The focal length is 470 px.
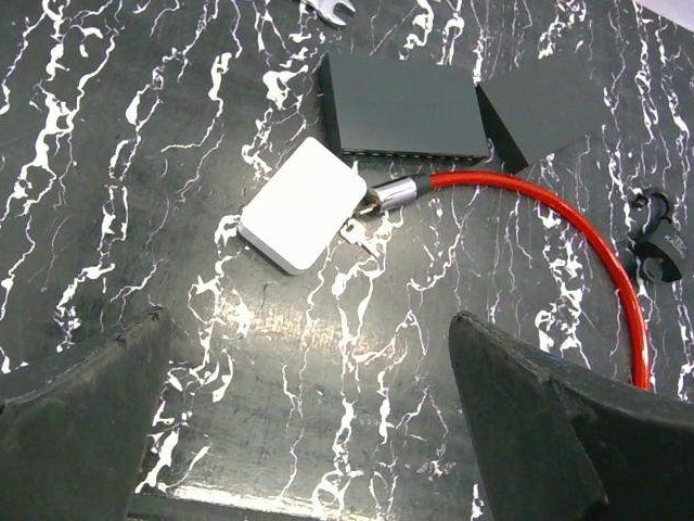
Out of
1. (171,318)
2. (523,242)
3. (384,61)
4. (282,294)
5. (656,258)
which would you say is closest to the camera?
(171,318)

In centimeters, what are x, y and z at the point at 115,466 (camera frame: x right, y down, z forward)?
(-5.4, 4.8, 10.4)

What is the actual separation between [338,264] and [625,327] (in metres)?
0.329

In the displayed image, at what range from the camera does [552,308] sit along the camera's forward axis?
0.486 meters

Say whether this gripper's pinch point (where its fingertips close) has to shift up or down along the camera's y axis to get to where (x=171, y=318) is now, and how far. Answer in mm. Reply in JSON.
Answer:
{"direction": "down", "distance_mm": 24}

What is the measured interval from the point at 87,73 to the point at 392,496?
0.425m

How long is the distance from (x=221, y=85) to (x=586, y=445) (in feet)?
1.353

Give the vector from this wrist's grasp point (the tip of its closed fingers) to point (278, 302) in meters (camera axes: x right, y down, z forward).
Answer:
(-0.045, 0.015, 0.234)

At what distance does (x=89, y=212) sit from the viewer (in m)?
0.345

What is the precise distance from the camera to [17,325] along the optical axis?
1.015ft

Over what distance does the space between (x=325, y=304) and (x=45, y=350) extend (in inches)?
8.37

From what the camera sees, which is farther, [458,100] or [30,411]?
[458,100]

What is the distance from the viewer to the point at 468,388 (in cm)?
13.3

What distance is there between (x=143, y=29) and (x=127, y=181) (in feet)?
0.473

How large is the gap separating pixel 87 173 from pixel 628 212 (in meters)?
0.571

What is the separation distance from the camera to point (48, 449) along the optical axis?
0.078m

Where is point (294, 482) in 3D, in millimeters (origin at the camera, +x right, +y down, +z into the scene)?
(-40, 169, 353)

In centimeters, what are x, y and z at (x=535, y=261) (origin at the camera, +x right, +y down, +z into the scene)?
(19.2, 0.1, 49.5)

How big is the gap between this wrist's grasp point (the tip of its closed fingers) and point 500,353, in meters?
0.061

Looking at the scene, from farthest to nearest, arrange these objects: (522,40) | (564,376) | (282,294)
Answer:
(522,40) > (282,294) > (564,376)

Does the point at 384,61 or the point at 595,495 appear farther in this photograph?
the point at 384,61

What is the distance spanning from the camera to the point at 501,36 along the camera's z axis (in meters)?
0.563

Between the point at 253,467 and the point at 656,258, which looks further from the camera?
the point at 656,258

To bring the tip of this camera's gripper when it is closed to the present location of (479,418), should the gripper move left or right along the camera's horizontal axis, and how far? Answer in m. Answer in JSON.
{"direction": "right", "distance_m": 0.047}

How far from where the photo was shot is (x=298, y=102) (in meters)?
0.437

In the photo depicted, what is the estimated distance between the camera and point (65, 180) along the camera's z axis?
0.344 metres

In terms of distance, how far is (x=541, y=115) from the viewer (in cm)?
51.8
